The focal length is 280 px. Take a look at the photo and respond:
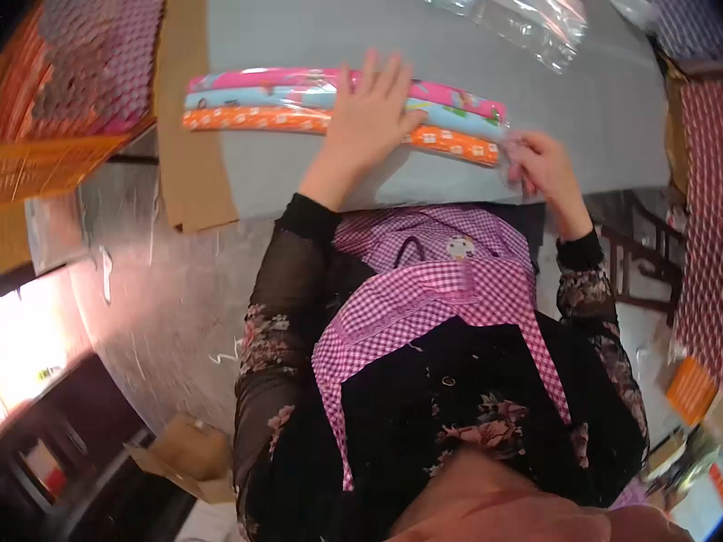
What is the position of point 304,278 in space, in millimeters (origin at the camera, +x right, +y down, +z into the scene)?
(-63, 8, 304)

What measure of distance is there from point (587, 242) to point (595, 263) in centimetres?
3.2

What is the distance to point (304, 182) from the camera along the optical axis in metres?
0.304

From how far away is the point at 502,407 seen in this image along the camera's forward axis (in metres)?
0.167

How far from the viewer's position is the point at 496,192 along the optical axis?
1.159 ft

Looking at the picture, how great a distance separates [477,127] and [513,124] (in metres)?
0.056

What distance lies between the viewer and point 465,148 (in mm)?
306

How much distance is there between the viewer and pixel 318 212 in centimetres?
30.8

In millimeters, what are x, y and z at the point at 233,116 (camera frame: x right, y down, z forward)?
(-184, -217, 321)

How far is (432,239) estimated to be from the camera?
0.387 meters

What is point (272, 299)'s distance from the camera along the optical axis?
31.1cm

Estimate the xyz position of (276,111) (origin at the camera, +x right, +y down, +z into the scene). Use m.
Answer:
(-0.115, -0.211, 0.313)

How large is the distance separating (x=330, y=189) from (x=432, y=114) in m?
0.159

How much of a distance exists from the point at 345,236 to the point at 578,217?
320 millimetres

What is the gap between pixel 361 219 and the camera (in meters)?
0.433

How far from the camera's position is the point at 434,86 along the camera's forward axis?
28.1cm
